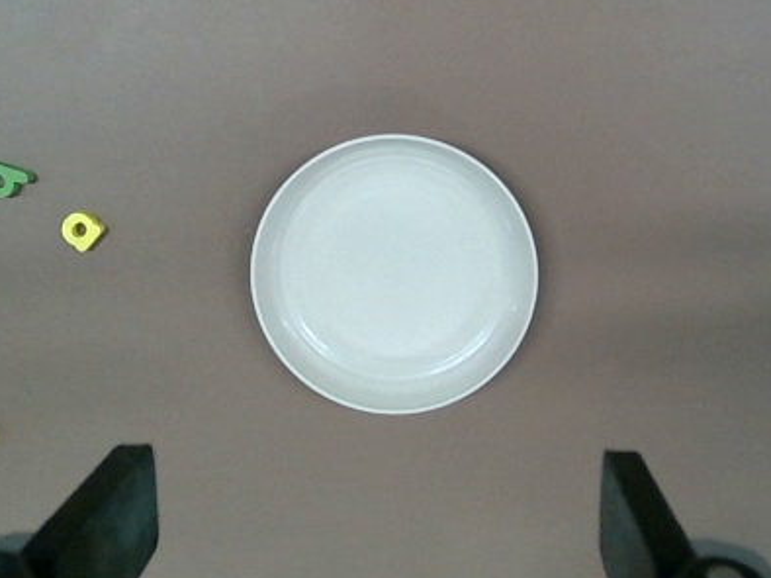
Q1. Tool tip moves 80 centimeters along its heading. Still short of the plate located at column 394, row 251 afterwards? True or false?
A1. False.

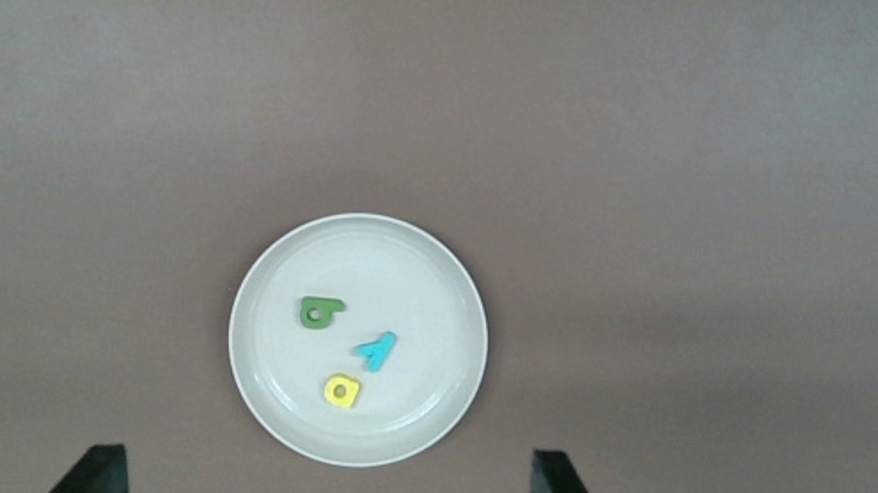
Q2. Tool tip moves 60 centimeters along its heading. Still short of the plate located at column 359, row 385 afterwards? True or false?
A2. False.

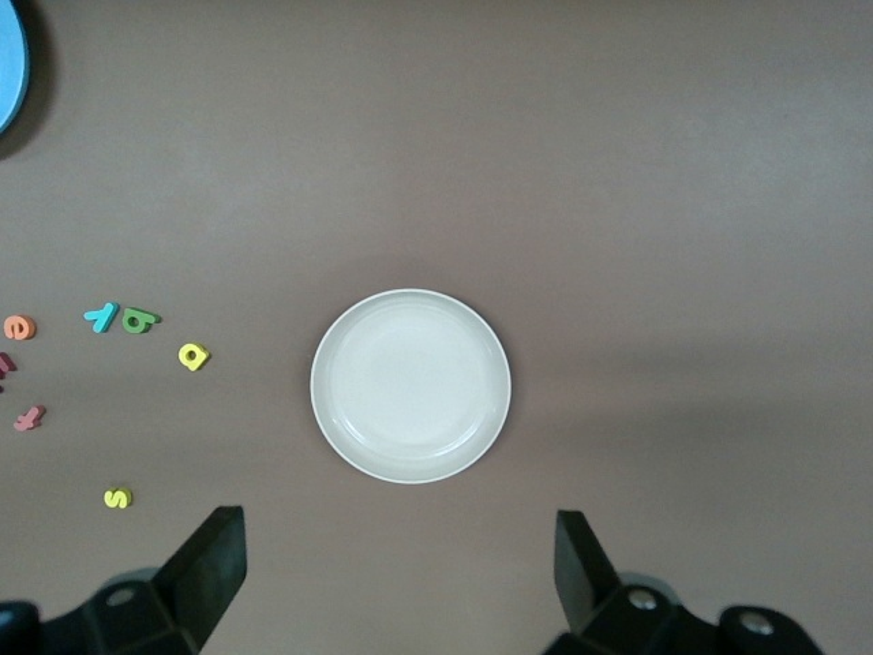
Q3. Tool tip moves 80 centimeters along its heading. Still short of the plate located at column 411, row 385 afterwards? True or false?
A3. False.

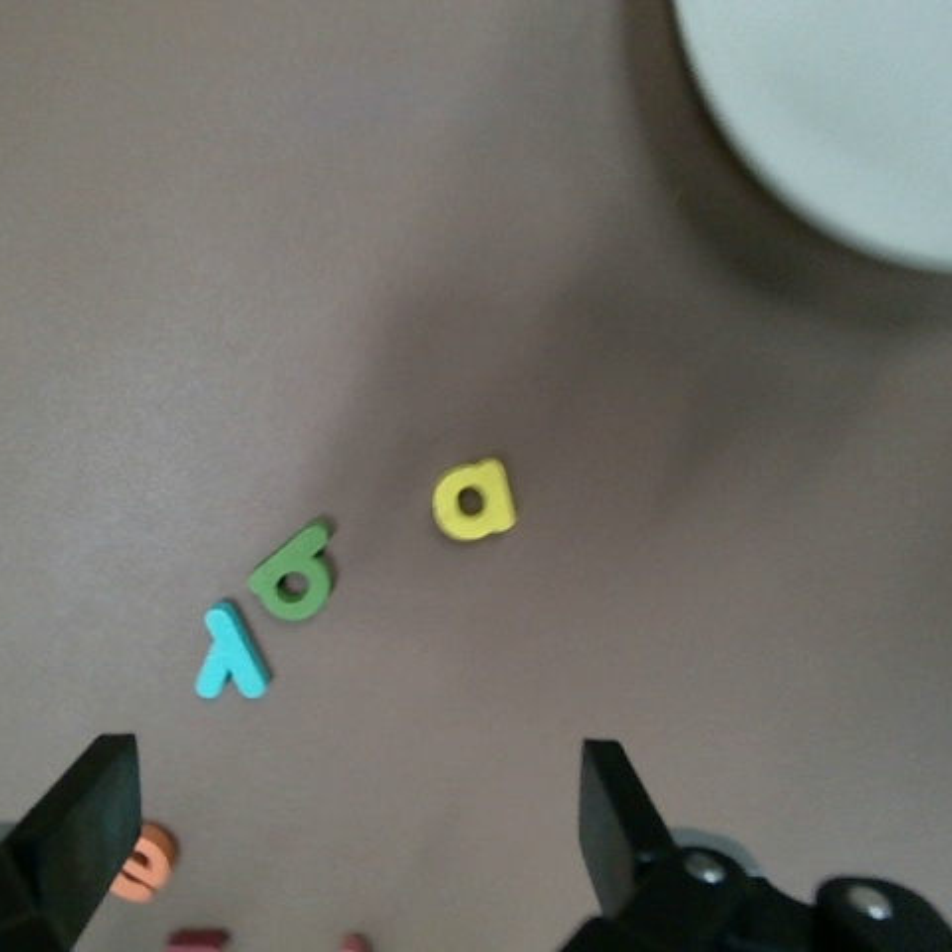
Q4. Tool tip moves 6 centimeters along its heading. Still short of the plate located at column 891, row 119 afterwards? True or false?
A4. True.

